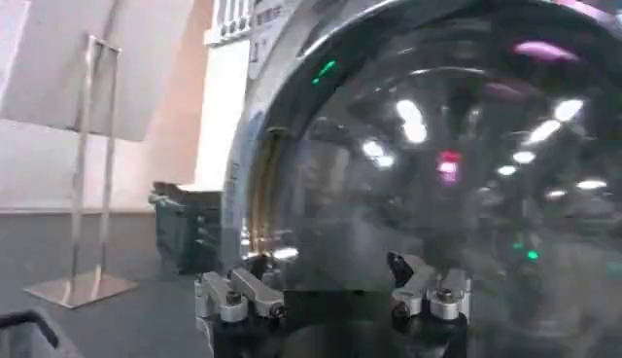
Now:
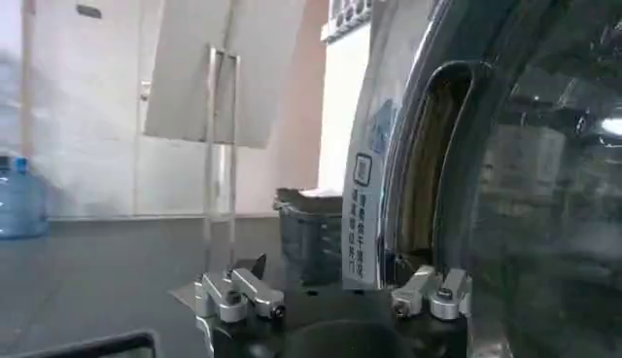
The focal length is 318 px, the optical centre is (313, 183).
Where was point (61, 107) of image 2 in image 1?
out of view
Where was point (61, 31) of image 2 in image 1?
out of view
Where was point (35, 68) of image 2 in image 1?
out of view
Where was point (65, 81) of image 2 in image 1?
out of view
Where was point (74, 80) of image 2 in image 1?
out of view
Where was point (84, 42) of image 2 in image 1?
out of view
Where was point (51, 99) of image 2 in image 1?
out of view
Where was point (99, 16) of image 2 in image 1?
out of view
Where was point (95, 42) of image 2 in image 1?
out of view
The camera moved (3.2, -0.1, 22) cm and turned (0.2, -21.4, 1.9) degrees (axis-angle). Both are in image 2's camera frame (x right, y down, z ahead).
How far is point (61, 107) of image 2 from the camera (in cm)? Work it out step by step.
Match in image 1: out of view, so can't triangulate
Depth by eye: about 250.9 cm
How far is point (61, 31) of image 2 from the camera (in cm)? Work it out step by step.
Match in image 1: out of view, so can't triangulate
Depth by eye: about 246.7 cm
